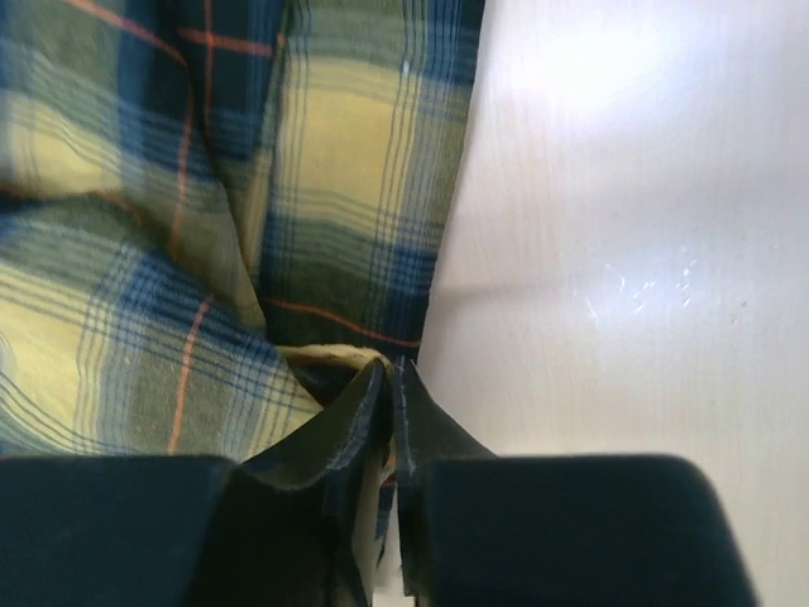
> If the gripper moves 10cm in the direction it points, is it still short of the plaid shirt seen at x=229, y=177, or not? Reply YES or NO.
NO.
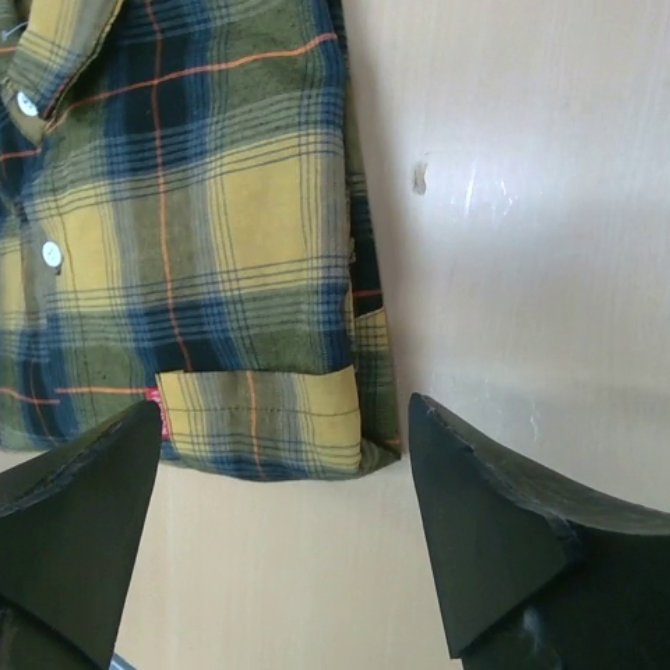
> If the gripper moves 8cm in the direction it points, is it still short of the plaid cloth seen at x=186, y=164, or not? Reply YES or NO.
YES.
